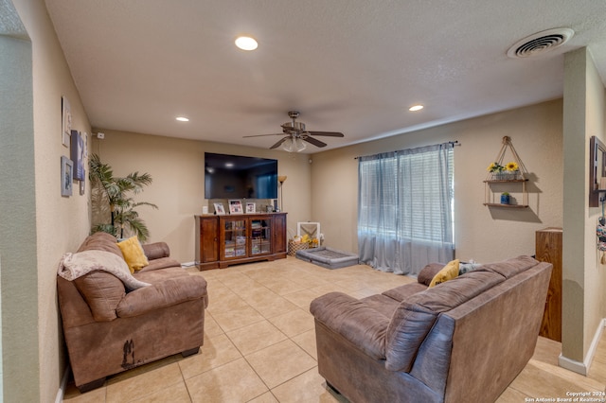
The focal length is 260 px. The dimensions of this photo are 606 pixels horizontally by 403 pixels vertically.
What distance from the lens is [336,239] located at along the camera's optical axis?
19.2 feet

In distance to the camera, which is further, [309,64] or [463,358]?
[309,64]

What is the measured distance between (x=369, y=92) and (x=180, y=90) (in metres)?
1.92

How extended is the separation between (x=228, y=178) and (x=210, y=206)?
68cm

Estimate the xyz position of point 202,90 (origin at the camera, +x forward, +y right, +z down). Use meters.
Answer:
(2.62, -1.01, -1.12)

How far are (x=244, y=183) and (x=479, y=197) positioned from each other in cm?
405

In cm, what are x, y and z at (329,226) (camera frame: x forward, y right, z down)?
(605, 60, 58)

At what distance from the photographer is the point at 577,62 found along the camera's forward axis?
1916 mm

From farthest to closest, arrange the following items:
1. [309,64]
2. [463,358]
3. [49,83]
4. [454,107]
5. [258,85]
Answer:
[454,107]
[258,85]
[309,64]
[49,83]
[463,358]

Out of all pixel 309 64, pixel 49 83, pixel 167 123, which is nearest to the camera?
pixel 49 83

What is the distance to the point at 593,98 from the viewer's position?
2.08m

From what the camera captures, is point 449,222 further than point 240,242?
No

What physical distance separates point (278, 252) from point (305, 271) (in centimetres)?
111

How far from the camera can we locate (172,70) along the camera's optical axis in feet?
7.22

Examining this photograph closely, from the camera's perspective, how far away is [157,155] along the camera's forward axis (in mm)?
4641

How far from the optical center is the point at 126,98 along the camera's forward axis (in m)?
2.87

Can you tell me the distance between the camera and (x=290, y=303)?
3234 mm

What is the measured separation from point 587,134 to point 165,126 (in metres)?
4.74

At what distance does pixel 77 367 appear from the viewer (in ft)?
5.72

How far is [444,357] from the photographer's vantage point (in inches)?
43.5

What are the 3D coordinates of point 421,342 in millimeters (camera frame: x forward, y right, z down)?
(1184, 539, 643)

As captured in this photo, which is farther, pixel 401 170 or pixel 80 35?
pixel 401 170

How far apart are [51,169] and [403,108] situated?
3.31m
